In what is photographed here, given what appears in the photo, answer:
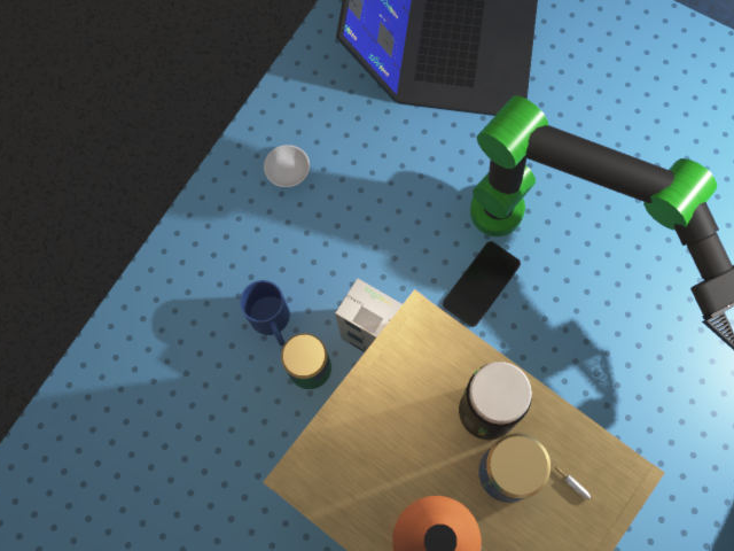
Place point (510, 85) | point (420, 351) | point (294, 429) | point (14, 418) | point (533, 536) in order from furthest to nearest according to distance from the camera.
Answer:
point (14, 418)
point (510, 85)
point (294, 429)
point (420, 351)
point (533, 536)

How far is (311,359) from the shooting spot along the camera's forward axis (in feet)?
4.625

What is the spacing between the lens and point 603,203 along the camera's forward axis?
5.214 ft

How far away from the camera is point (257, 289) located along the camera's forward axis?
1.502m

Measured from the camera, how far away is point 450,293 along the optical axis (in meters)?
1.540

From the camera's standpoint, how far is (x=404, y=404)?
1.152 m

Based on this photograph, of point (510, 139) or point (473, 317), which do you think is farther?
point (473, 317)

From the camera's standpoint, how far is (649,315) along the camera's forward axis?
5.009 feet

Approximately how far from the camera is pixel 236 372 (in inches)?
59.81

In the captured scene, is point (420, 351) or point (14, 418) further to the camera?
point (14, 418)

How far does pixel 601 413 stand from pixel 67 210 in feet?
5.010

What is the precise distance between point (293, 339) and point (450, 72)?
60.4cm

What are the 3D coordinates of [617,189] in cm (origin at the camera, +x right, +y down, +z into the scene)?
(36.7, -12.5, 129.1)

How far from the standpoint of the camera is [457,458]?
1.130 metres

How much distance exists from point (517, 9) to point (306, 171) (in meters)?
0.521

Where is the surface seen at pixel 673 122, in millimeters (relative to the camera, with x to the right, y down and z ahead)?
(569, -284, 1632)

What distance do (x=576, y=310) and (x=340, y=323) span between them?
425 mm
